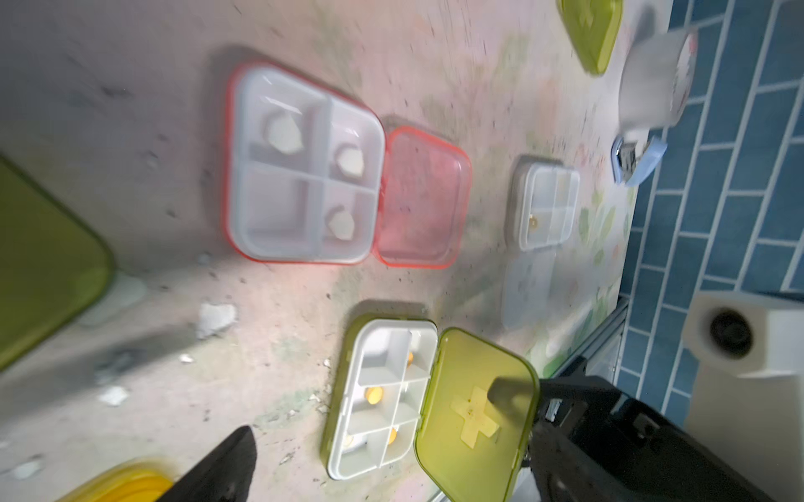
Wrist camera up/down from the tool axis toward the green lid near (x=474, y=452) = down
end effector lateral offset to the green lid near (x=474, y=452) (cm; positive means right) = 5.0
